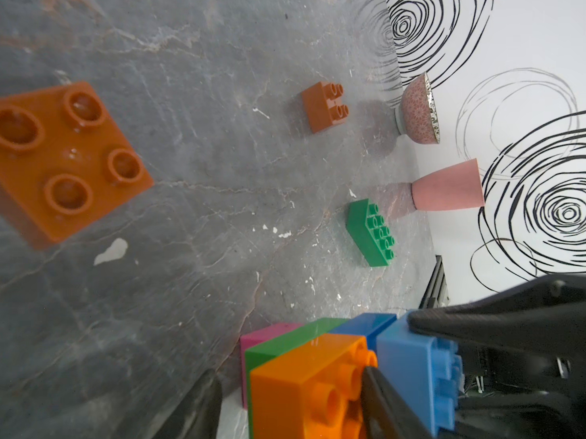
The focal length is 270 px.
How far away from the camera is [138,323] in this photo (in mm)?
92

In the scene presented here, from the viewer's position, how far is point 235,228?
136 mm

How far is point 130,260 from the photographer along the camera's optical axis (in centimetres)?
9.4

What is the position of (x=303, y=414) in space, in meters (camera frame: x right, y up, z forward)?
(0.003, -0.048, 0.068)

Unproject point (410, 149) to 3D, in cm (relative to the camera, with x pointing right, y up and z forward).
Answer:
(24.1, 13.4, 55.6)

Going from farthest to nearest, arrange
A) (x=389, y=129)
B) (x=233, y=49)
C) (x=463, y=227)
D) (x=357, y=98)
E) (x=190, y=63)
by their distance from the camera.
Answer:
(x=463, y=227)
(x=389, y=129)
(x=357, y=98)
(x=233, y=49)
(x=190, y=63)

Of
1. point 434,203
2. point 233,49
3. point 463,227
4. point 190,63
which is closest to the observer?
point 190,63

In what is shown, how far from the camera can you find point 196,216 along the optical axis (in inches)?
4.67

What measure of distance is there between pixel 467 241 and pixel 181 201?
0.683 m

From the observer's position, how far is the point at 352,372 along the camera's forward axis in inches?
3.35

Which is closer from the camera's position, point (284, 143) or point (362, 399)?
point (362, 399)

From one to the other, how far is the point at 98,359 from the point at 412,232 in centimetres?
46.0

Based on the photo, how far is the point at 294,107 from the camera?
0.670 feet

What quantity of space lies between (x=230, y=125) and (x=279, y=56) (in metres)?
0.086

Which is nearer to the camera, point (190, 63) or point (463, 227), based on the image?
point (190, 63)

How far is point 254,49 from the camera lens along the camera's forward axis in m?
0.175

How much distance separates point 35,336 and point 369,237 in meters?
0.225

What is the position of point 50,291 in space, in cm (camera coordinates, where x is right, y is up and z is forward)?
(-7.0, -1.9, 7.5)

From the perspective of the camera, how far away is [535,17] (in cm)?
51.0

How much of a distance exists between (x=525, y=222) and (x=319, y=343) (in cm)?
66.3

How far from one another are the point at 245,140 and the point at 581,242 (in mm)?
699

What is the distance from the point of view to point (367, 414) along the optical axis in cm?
8.4
